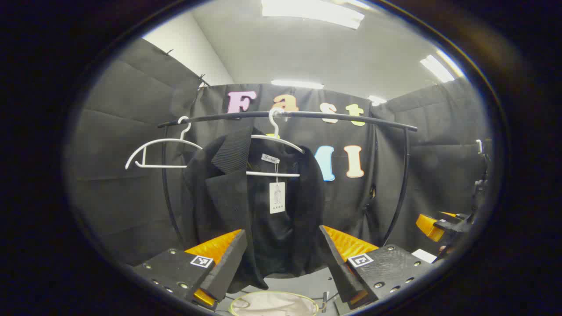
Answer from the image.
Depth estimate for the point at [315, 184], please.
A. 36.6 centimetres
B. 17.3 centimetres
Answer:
A.
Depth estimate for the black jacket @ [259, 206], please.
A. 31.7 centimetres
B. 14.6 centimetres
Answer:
A.
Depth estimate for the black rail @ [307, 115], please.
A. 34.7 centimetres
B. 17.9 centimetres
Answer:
A.
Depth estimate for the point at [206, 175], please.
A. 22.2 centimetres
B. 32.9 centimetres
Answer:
A.
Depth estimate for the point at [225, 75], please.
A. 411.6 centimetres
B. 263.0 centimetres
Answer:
B.
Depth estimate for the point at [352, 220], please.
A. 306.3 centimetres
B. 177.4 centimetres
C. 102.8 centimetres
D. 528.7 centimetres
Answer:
C.
